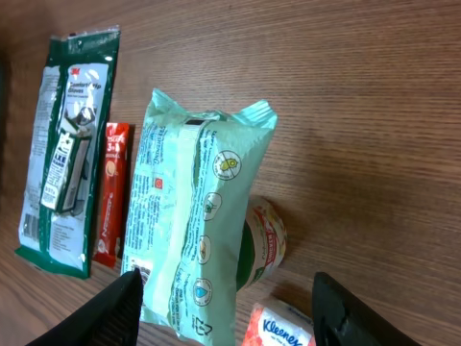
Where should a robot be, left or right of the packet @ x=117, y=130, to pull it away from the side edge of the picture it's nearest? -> Right.
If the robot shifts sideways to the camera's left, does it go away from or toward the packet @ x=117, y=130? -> Toward.
